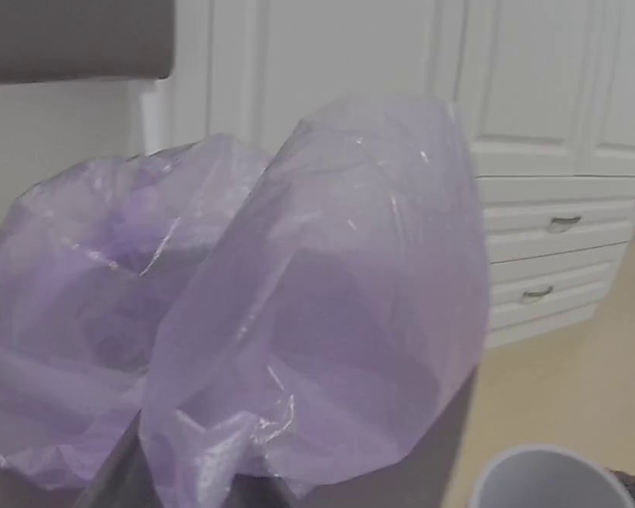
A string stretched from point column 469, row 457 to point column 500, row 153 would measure 0.55 m.
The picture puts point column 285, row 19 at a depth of 0.47 m.
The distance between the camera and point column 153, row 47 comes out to 0.37 m.
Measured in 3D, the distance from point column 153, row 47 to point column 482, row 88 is 0.54 m.
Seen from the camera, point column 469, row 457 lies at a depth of 0.73 m.
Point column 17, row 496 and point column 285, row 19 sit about 0.55 m from each other.
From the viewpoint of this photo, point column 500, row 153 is 0.72 m away.
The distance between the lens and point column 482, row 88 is 0.64 m.
